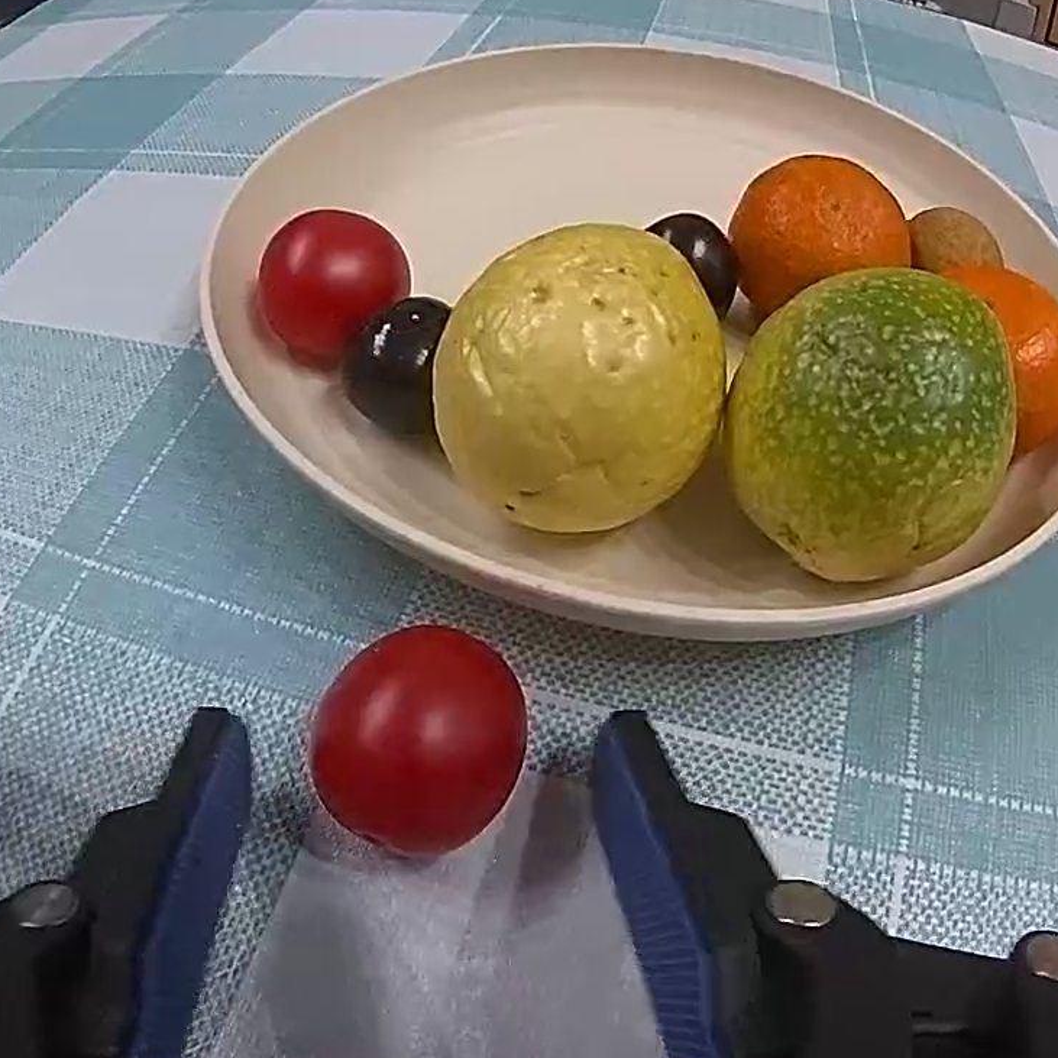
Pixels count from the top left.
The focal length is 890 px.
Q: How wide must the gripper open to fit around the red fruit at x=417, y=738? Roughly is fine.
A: 3 centimeters
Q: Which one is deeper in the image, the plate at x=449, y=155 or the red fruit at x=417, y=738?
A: the plate
